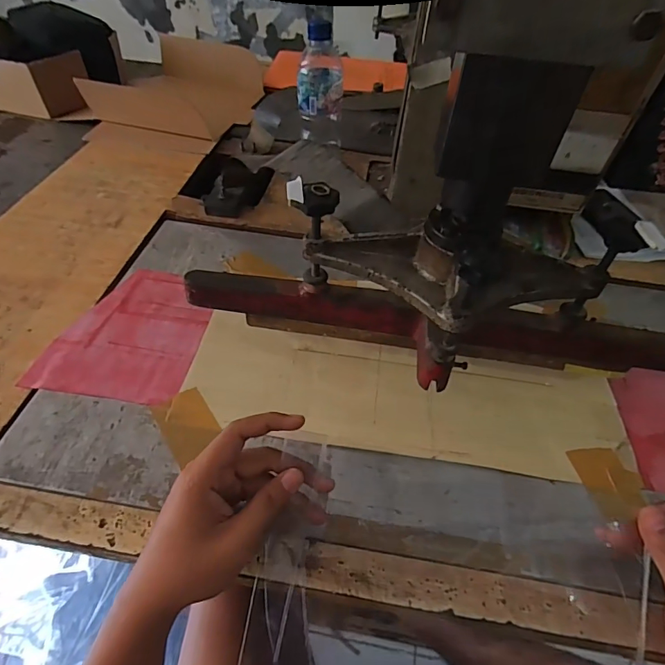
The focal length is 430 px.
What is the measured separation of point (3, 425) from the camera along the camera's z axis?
407 millimetres

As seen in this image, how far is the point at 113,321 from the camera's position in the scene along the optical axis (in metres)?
0.498

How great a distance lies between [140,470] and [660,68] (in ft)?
2.126

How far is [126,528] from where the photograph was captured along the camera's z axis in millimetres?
352

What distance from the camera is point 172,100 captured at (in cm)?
77.5

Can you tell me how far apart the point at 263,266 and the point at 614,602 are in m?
0.499

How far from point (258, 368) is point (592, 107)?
0.473m

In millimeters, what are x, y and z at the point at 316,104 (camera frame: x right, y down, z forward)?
(-22, -325, 618)

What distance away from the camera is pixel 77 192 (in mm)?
678

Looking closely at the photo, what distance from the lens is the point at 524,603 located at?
0.334m

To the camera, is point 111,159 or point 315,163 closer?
point 315,163

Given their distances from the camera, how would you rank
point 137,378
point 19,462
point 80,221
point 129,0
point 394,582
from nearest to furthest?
point 394,582, point 19,462, point 137,378, point 80,221, point 129,0

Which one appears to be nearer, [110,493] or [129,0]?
[110,493]

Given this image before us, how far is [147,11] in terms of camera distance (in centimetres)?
154.8

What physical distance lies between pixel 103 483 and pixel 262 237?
1.253 feet

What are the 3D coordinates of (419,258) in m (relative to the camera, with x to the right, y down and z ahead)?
(0.073, -0.062, 0.362)

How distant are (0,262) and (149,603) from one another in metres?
0.488

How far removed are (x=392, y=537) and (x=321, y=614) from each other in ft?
2.952

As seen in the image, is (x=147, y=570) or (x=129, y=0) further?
(x=129, y=0)

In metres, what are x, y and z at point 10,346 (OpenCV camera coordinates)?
(-0.348, 0.015, 0.467)

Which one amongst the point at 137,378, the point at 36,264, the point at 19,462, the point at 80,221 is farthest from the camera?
the point at 80,221

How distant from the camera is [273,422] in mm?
311

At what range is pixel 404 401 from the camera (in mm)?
446
